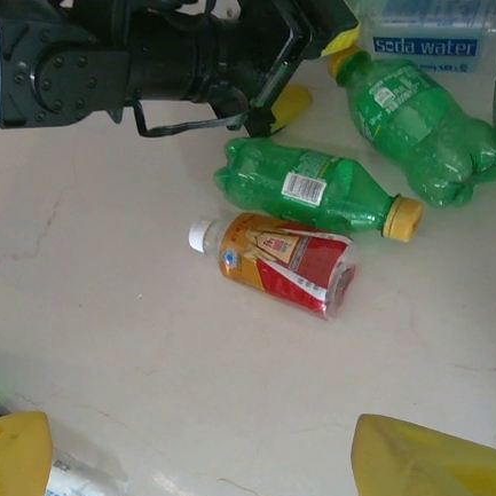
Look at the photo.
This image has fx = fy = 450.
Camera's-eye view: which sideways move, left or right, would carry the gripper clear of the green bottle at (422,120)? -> left
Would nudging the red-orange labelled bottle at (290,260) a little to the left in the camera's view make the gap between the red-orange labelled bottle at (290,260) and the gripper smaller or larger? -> smaller
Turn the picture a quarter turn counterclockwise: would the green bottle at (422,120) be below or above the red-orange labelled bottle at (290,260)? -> above
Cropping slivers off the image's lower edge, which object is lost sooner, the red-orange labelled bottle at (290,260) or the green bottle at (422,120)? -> the red-orange labelled bottle
